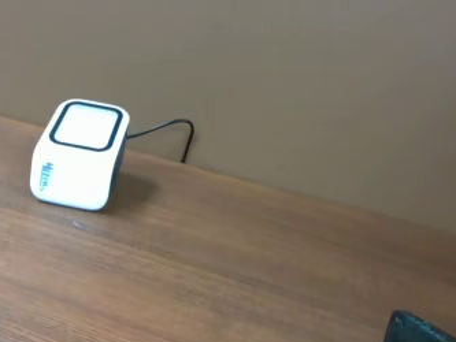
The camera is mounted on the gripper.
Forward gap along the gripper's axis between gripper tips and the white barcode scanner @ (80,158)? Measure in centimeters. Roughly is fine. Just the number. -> 37
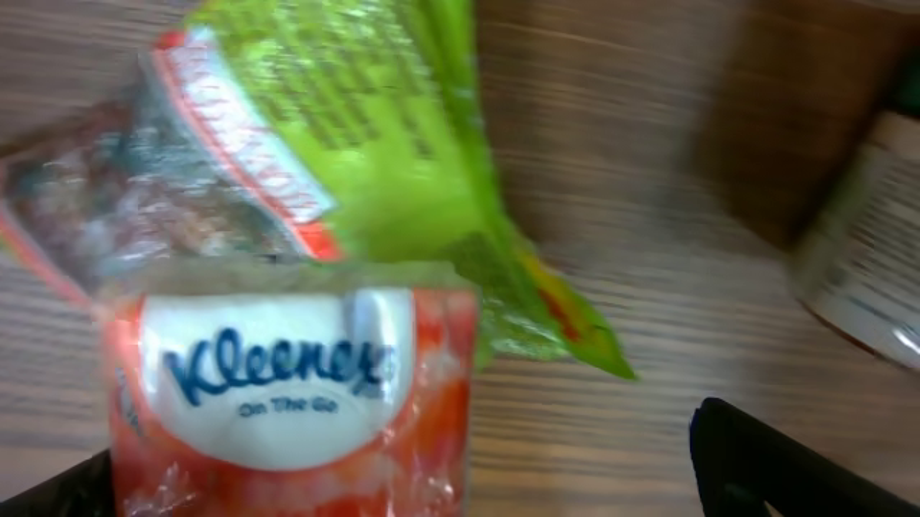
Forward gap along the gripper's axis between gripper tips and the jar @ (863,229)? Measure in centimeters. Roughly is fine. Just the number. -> 4
